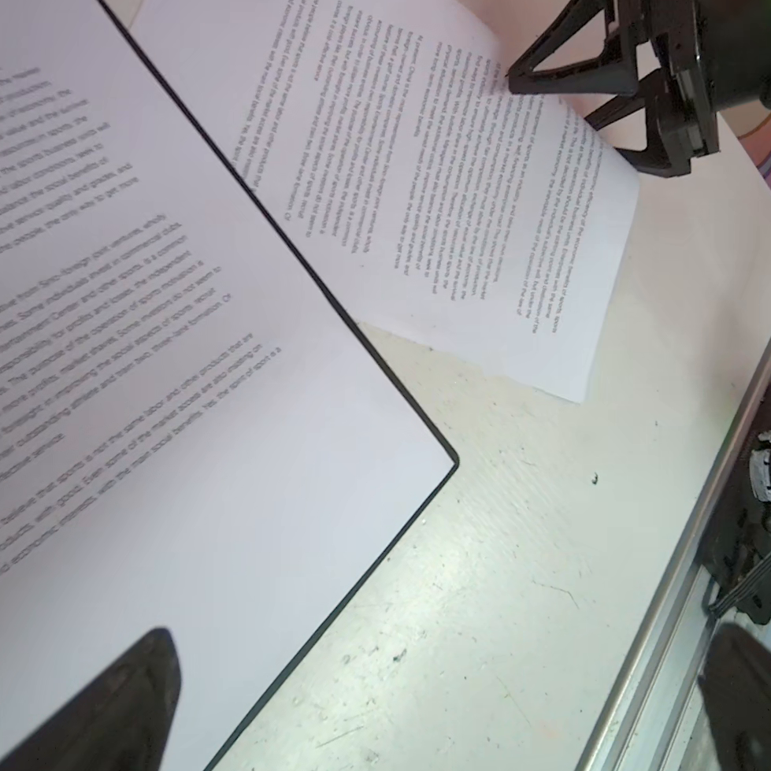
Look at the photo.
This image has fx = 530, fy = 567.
Question: State the distance between the gripper fingertips and the page at column 450, row 194. Use inches. Tell me briefly.
Answer: Something like 11.0 in.

